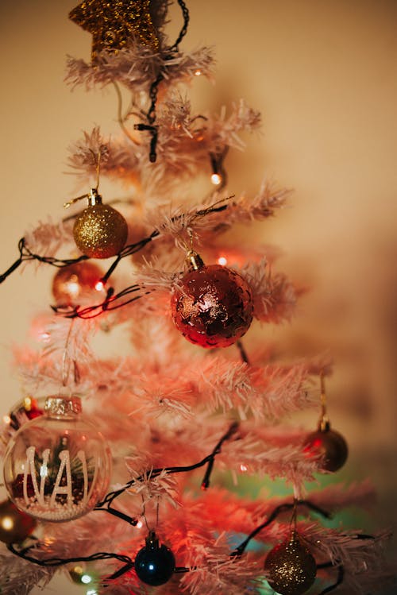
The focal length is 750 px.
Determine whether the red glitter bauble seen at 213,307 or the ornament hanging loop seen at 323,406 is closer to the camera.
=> Pretty sure it's the red glitter bauble.
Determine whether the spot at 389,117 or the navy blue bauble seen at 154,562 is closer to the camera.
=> Pretty sure it's the navy blue bauble seen at 154,562.
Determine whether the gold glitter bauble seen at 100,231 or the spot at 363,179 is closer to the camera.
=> Pretty sure it's the gold glitter bauble seen at 100,231.
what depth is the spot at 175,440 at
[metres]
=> Its depth is about 0.606 m.
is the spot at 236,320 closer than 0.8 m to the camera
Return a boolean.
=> True
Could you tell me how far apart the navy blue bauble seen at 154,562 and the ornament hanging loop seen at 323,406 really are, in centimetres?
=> ~19.6 cm
